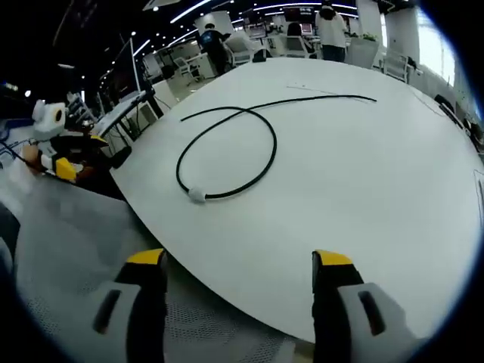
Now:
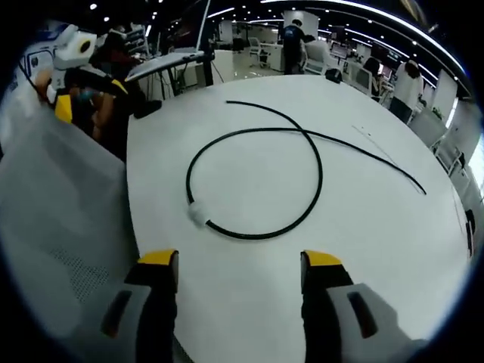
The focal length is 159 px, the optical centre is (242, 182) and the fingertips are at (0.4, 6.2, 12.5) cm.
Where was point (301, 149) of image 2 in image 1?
[250, 122]
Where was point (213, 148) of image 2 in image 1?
[187, 154]
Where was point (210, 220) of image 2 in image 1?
[207, 194]
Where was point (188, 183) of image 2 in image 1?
[180, 182]
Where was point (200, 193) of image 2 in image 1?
[191, 182]
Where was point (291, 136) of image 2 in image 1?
[238, 118]
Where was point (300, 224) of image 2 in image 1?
[270, 168]
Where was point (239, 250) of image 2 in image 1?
[233, 203]
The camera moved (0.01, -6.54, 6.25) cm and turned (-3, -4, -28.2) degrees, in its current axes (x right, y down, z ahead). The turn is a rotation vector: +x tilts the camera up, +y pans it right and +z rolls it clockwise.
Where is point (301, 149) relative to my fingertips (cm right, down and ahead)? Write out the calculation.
Match in image 1: (250, 122)
Lens distortion: small
Corrected for the turn = (250, 122) rotated by (3, 4, 28.2) degrees = (291, 126)
Shift in y = 126 - 149 = -23 px
Pixels from centre = 126 - 182 = -56 px
Depth = (focal length × move down - pixels from centre × move ahead) / shift = (159 × (-6.54) - (-56) × 6.25) / (-23) = (-1039.86 - (-350)) / (-23) = -689.86 / (-23) = 30.0 cm
Right of the camera ≈ 11.9 cm
Down from the camera ≈ -6.7 cm
From the fingertips = (right, down, depth) - fingertips = (11.9, -6.7, 30.0) - (0.4, 6.2, 12.5) = (11.5, -12.9, 17.5) cm
Between the fingers? no
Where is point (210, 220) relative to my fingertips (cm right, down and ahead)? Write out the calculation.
Match in image 1: (207, 194)
Lens distortion: small
Corrected for the turn = (207, 194) rotated by (3, 4, 28.2) degrees = (219, 171)
Shift in y = 171 - 220 = -49 px
Pixels from centre = 171 - 182 = -11 px
Depth = (focal length × move down - pixels from centre × move ahead) / shift = (159 × (-6.54) - (-11) × 6.25) / (-49) = (-1039.86 - (-68.75)) / (-49) = -971.11 / (-49) = 19.8 cm
Right of the camera ≈ -4.0 cm
Down from the camera ≈ 4.9 cm
From the fingertips = (right, down, depth) - fingertips = (-4.0, 4.9, 19.8) - (0.4, 6.2, 12.5) = (-4.4, -1.3, 7.3) cm
Between the fingers? no
